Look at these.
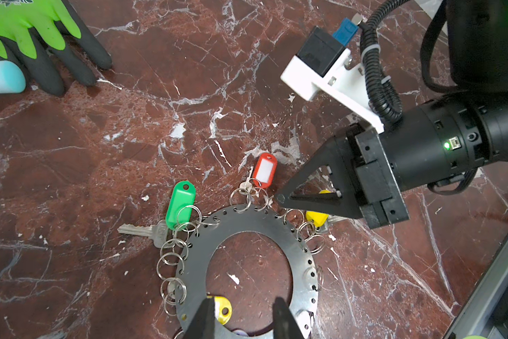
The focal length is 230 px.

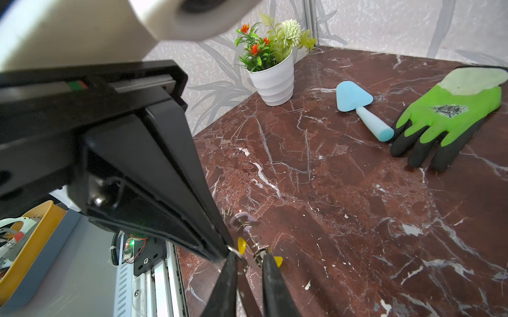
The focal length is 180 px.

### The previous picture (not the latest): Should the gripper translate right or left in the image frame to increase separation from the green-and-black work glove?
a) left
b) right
b)

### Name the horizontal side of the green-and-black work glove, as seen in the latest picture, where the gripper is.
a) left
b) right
a)

